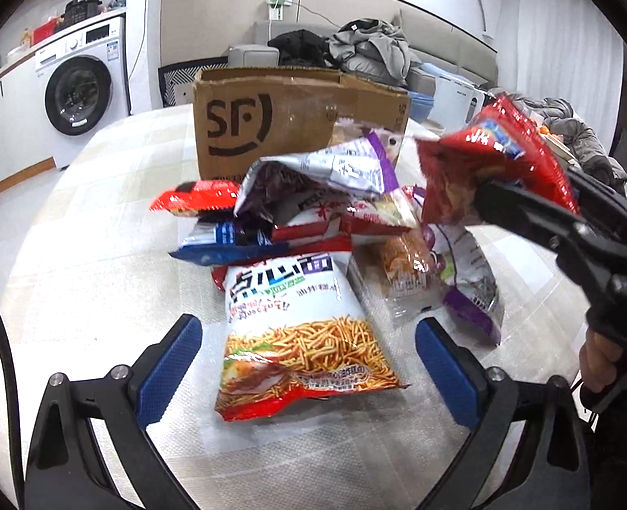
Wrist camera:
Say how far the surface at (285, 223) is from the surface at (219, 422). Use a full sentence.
The real-world distance between the surface at (285, 223) and the surface at (219, 422) is approximately 4.9 inches.
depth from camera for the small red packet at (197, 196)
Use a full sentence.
Relative to the camera, the small red packet at (197, 196) sits at a depth of 6.6 inches.
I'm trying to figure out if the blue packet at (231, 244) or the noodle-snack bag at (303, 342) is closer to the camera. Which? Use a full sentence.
Weighing the blue packet at (231, 244) against the noodle-snack bag at (303, 342) for camera distance, the nearer is the noodle-snack bag.
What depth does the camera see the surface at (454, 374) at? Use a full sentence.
The z-distance from the camera to the surface at (454, 374) is 2.9 inches.
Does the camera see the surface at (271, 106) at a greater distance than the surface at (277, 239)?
Yes
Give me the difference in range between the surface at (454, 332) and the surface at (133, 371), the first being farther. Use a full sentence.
The surface at (454, 332) is more remote from the camera than the surface at (133, 371) by 4.3 inches.
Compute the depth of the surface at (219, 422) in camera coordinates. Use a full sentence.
The surface at (219, 422) is at a depth of 4.5 inches.
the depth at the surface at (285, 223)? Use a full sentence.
Looking through the camera, the surface at (285, 223) is about 6.4 inches away.
